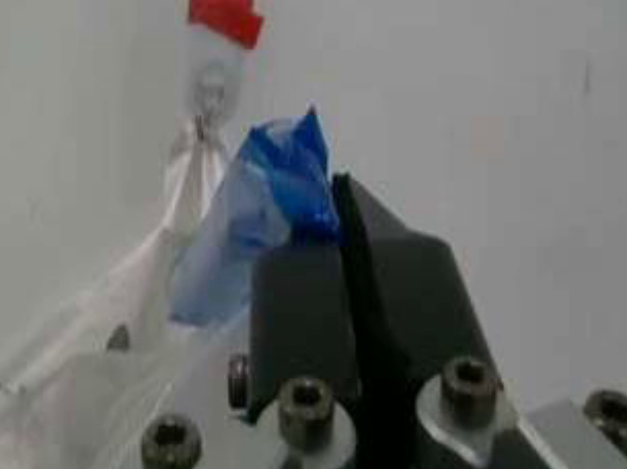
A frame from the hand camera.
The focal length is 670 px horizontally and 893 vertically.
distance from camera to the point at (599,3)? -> Around 18.5 in.
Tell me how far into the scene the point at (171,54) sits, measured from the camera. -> Around 19.6 in.
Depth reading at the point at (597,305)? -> Around 17.8 in.
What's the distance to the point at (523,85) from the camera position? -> Around 18.5 in.
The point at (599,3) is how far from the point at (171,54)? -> Around 12.0 in.
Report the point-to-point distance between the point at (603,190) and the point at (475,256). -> Around 3.5 in.
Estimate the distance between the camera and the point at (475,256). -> Around 18.2 in.
